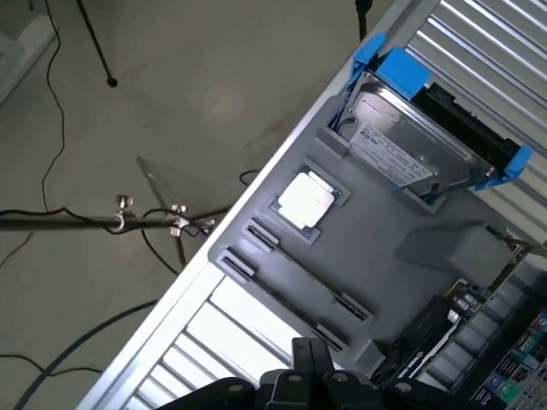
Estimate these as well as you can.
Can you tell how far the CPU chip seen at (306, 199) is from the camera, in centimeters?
roughly 33.9 centimeters
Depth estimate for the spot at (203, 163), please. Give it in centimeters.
roughly 124.2 centimeters
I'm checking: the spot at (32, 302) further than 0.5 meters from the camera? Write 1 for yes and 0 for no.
1
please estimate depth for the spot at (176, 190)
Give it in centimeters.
roughly 123.8 centimeters
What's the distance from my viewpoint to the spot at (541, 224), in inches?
roughly 13.7 inches
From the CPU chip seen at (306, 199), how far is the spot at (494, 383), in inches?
roughly 9.3 inches
